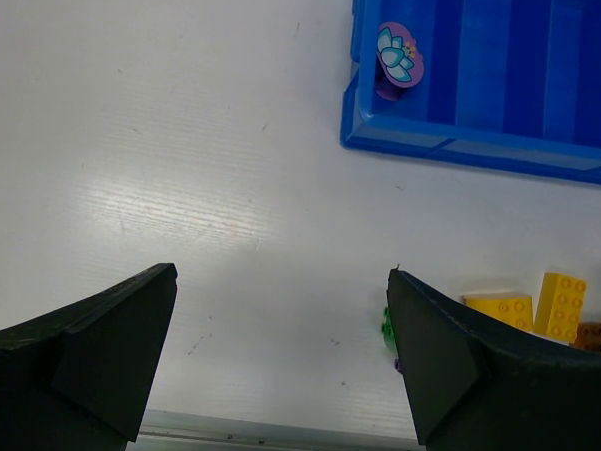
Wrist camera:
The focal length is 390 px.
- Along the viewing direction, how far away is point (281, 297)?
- It's about 36.4 cm away.
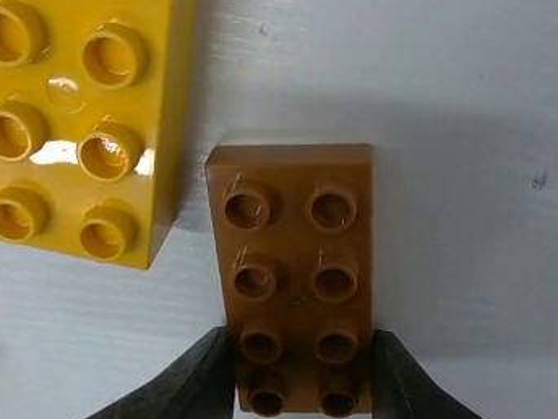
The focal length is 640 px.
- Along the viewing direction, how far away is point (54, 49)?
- It's about 10.4 cm away.
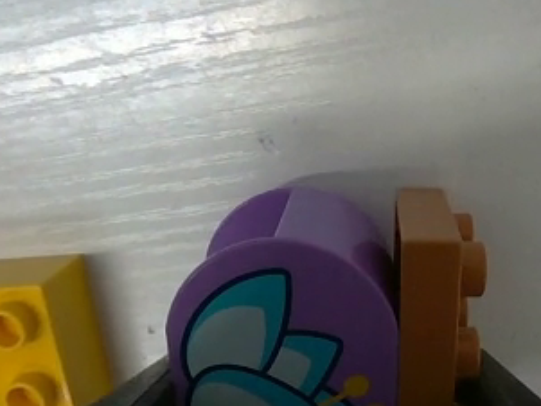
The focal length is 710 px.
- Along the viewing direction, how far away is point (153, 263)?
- It's about 15.9 cm away.
